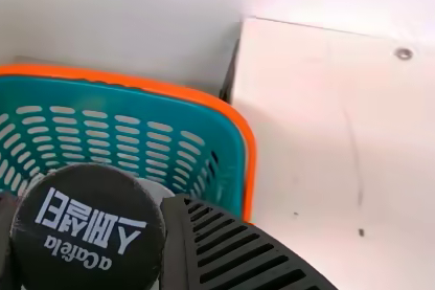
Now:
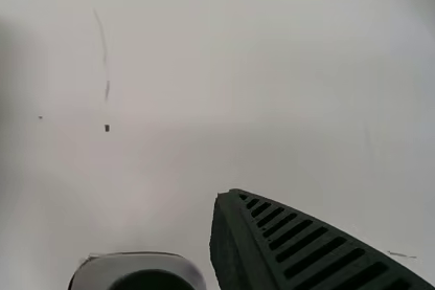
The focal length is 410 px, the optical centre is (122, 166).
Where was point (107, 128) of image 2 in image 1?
[361, 232]
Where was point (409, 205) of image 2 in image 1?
out of view
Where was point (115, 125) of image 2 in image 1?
[370, 230]
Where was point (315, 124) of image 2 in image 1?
out of view
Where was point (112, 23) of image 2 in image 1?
[362, 125]
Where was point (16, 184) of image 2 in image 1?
hidden
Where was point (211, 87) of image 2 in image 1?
out of view
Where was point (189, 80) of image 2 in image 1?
out of view
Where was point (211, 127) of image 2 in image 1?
out of view
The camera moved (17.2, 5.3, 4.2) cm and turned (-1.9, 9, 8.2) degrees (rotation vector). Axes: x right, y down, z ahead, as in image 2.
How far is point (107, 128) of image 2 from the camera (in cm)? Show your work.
In image 1: (361, 232)
Lens distortion: small
Without the rotation = (361, 232) rotated by (1.9, -9, -8.2) degrees = (286, 186)
Parallax in x = 286 - 107 = 179 px
Pixels from centre = 286 - 122 = 164 px
Depth = (focal length * move right - pixels from centre * move ahead) / parallax = (410 * 17.2 - 164 * 4.2) / 179 = (7052 - 688.8) / 179 = 6363.2 / 179 = 35.5 cm
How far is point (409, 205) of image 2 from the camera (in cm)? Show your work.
In image 1: out of view, so can't triangulate
Estimated depth ~ 33.5 cm
